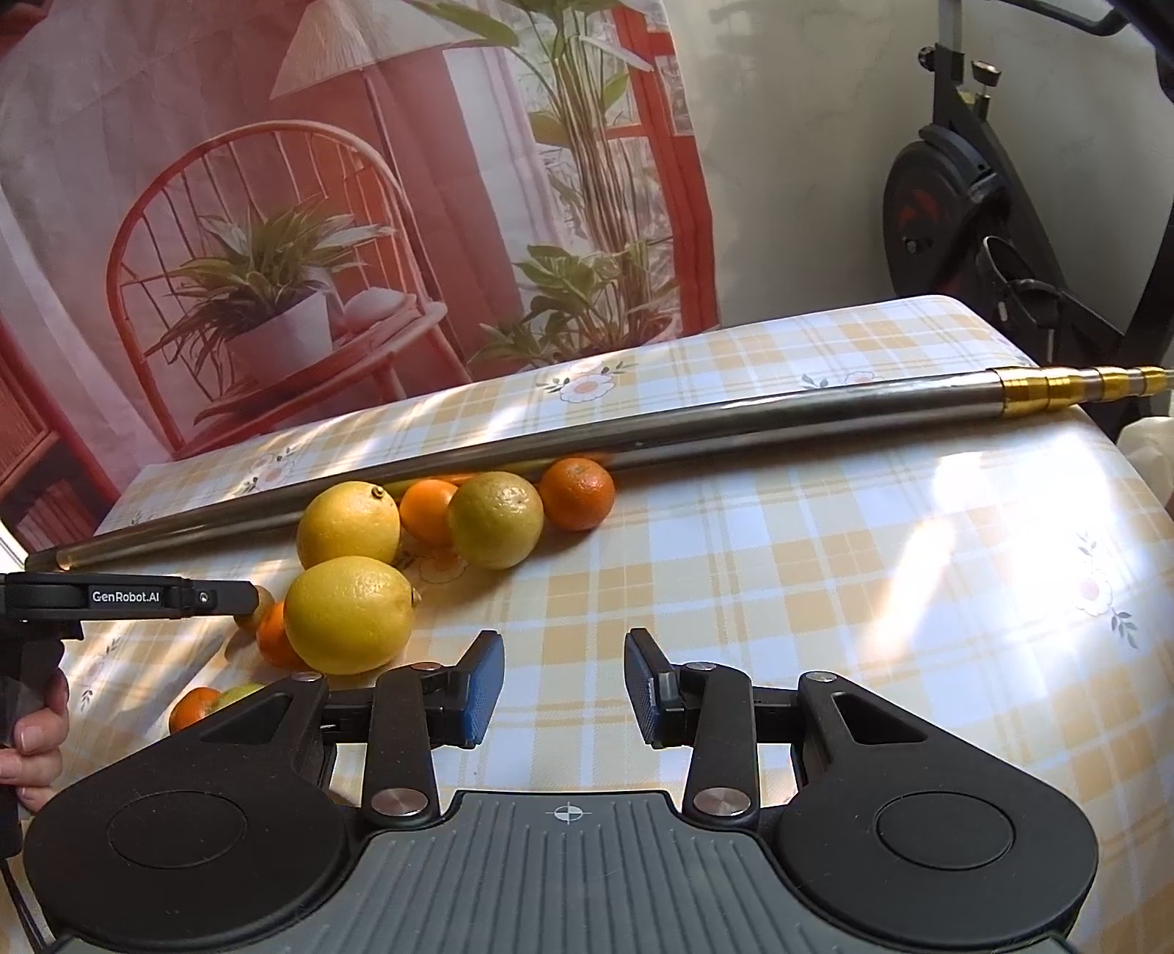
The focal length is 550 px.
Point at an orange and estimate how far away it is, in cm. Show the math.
Location: (577, 492)
Edge pixels: (567, 458), (589, 528)
Span in pixels = √((589 − 567)² + (528 − 458)²) = 73 px
Actual span ≈ 3.6 cm
Depth = focal length × actual span ÷ span in pixels = 550 × 3.6 ÷ 73 = 27.1 cm
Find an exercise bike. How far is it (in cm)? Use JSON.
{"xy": [963, 230], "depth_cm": 66.4}
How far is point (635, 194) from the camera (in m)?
0.74
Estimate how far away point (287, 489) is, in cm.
33.3
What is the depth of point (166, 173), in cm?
41.3
